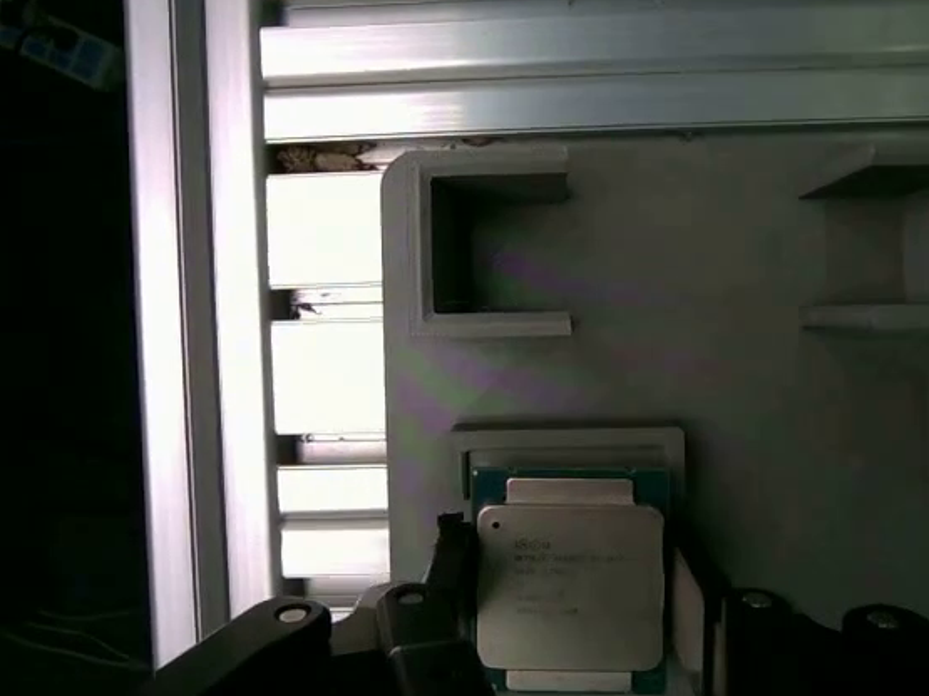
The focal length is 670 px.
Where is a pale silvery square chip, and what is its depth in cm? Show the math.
Position in the image: (569, 574)
Edges: (570, 506), (570, 670)
Span in pixels = 670 - 506 = 164 px
Physical span: about 3.8 cm
Depth = focal length * physical span / span in pixels = 670 * 3.8 / 164 = 15.5 cm
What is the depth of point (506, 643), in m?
0.149
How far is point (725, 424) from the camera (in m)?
0.172
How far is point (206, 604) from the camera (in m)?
0.182
